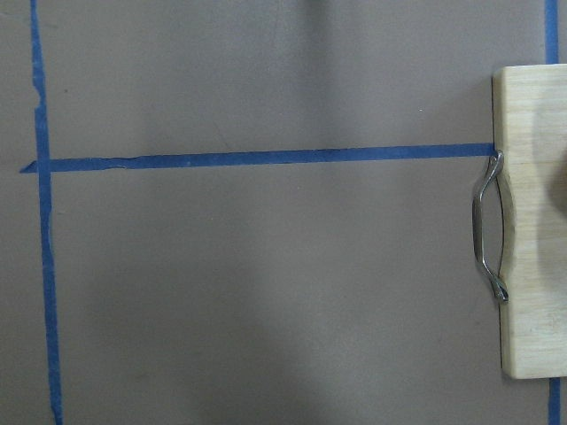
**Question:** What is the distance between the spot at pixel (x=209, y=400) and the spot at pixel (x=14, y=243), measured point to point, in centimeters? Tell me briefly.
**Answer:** roughly 20.0 centimeters

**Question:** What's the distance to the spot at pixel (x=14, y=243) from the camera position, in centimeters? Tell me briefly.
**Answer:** Its depth is about 32.4 centimeters.

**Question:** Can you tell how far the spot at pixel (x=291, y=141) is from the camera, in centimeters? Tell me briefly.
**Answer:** 32.2 centimeters, roughly.

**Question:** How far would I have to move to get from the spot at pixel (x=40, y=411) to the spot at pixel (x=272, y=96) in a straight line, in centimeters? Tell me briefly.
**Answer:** 31.5 centimeters or so.

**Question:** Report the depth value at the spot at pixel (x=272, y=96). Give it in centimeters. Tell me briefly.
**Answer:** That's 32.1 centimeters.

